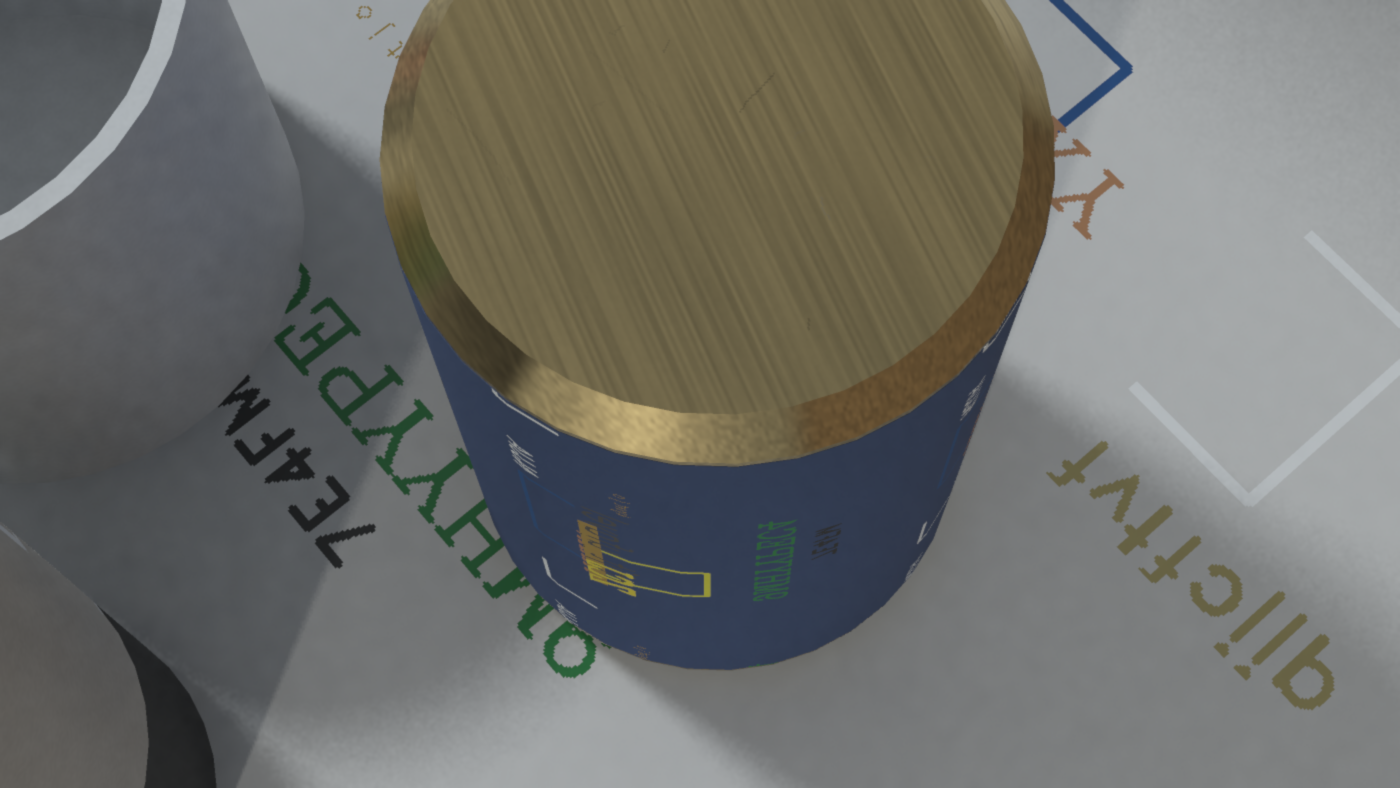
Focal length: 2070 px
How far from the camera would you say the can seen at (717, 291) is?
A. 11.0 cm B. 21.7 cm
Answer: B.
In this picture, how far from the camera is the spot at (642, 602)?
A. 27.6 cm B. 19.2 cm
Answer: A.
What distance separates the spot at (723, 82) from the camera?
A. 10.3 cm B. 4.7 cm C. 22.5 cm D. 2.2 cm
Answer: C.
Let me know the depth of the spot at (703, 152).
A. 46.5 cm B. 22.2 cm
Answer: B.
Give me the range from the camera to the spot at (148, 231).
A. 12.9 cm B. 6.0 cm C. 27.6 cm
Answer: C.
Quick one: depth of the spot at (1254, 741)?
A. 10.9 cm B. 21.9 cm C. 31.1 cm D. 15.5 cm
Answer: C.
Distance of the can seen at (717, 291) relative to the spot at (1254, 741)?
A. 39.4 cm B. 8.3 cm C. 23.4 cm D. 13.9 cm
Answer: D.
